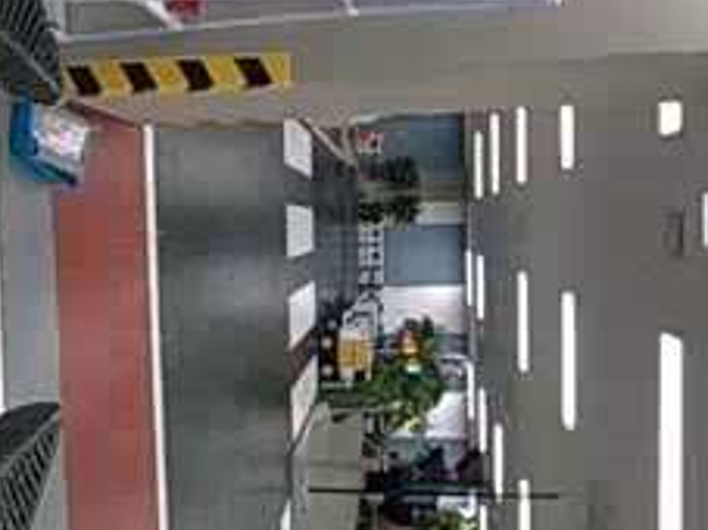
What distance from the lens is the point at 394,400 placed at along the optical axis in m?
9.196

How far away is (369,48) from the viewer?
2.060 metres

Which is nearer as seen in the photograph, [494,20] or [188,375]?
[494,20]

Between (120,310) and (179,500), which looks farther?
(179,500)

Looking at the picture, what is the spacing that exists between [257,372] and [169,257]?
88.30 inches

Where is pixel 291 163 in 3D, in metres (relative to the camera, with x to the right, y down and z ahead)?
(-0.683, -1.096, 7.257)

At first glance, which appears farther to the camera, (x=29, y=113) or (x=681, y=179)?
(x=681, y=179)

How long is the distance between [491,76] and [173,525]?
8.515ft

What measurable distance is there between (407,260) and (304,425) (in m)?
5.770

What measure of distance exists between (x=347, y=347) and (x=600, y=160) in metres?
4.567

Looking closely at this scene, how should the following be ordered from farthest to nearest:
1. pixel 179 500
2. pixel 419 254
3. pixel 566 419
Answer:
pixel 419 254 > pixel 566 419 > pixel 179 500

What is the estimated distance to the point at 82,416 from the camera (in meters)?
2.377

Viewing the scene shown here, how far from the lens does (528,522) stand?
8.288 m

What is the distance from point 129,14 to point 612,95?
175.8 cm

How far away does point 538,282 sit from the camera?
307.60 inches

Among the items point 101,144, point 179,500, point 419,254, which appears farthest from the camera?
point 419,254

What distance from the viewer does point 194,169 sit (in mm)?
3760

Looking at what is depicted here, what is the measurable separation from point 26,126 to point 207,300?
2.183 metres

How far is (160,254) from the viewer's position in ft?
10.536

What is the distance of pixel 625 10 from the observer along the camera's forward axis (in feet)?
6.527

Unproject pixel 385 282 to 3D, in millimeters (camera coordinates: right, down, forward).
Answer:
(570, 321, 12940)

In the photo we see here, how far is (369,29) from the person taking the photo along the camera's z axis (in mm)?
2055

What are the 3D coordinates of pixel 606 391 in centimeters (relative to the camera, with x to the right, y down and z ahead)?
(194.0, 97.4, 531.7)
